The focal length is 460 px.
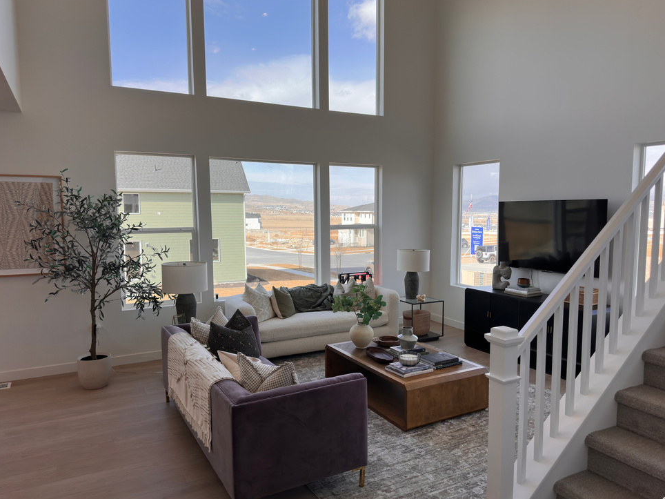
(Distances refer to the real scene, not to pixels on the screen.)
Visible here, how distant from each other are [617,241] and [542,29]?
3766 millimetres

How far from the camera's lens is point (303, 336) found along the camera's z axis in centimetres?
514

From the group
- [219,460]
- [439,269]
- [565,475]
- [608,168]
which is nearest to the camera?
[565,475]

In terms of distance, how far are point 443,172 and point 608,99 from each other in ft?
7.90

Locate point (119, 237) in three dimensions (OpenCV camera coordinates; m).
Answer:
(-2.09, -0.11, 4.53)

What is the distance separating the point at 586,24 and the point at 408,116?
95.6 inches

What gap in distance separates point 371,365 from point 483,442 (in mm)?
988

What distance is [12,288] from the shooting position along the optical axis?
4.55m

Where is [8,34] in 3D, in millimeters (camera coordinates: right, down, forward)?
(-2748, -1826, 3951)

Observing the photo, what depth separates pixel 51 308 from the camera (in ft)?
15.4

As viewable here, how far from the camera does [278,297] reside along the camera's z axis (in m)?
5.30

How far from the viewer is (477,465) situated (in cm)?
290

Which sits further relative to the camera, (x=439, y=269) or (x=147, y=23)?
(x=439, y=269)

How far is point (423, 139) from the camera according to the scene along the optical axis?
6.63 m

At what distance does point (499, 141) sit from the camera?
5650 millimetres

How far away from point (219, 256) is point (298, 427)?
3.41 m

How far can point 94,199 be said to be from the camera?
484 cm

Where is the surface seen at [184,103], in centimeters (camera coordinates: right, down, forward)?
(-166, -163, 517)

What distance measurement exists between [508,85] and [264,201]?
3297mm

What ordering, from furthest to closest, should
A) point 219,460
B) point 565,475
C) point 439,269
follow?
point 439,269 > point 219,460 > point 565,475

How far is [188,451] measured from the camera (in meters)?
3.16

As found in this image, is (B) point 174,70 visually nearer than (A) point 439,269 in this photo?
Yes
